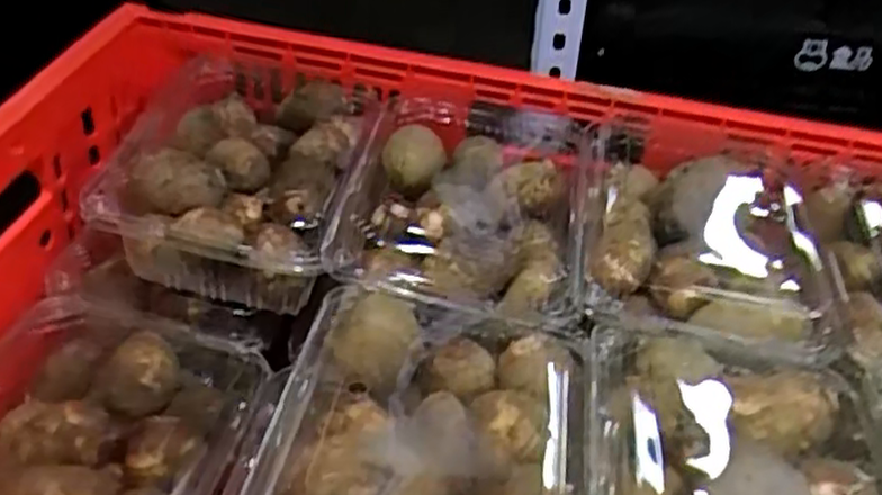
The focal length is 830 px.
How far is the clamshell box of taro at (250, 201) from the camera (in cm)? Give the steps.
Opposite edges: (90, 179), (329, 266)
Actual size ≈ 14.7 cm
Size in the image = sqrt((329 - 90)^2 + (266 - 179)^2) = 254 px
Distance from the camera = focal length * actual size / size in the image = 830 * 14.7 / 254 = 48.0 cm
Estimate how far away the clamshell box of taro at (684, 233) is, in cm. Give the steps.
Opposite edges: (588, 305), (838, 305)
Actual size ≈ 13.4 cm
Size in the image = 838 - 588 = 250 px
Distance from the camera = focal length * actual size / size in the image = 830 * 13.4 / 250 = 44.5 cm
